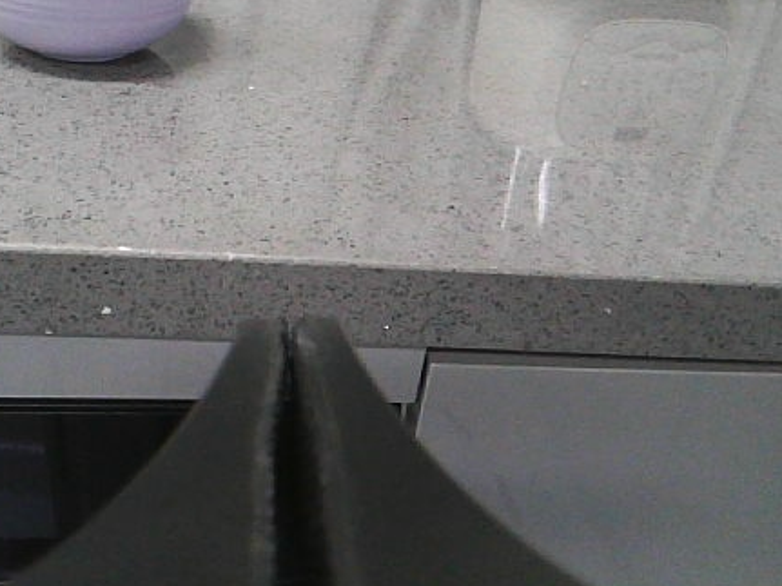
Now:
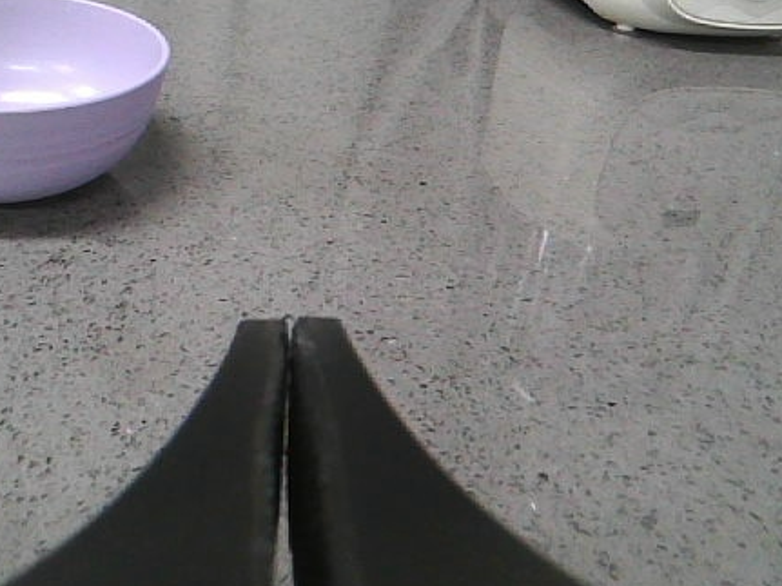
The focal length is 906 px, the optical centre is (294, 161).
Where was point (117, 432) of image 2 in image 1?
[173, 175]
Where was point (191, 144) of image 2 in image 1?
[219, 34]
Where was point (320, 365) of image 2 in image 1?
on the gripper
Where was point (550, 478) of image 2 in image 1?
[457, 208]
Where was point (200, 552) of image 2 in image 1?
on the gripper
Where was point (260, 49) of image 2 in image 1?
out of view
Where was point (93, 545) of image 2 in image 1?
on the gripper
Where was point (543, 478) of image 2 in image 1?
[452, 208]
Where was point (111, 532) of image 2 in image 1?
on the gripper
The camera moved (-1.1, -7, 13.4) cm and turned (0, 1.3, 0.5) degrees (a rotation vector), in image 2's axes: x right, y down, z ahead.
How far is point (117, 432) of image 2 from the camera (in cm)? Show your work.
Match in image 1: (173, 175)
Lens distortion: small
Without the rotation = (173, 175) rotated by (0, -1.3, -0.5) degrees = (152, 176)
Parallax in y = 176 - 432 = -256 px
Pixels from centre = 176 - 161 = 15 px
Depth = (focal length · move down - pixels from centre · move ahead) / parallax = (906 · (-7) - 15 · 13.4) / (-256) = (-6342 - 201) / (-256) = -6543 / (-256) = 25.6 cm
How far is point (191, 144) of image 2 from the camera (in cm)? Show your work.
Match in image 1: (219, 34)
Lens distortion: small
Without the rotation = (219, 34) rotated by (0, -1.3, -0.5) degrees = (197, 34)
Parallax in y = 34 - 144 = -110 px
Pixels from centre = 34 - 161 = -127 px
Depth = (focal length · move down - pixels from centre · move ahead) / parallax = (906 · (-7) - (-127) · 13.4) / (-110) = (-6342 - (-1701.8)) / (-110) = -4640.2 / (-110) = 42.2 cm
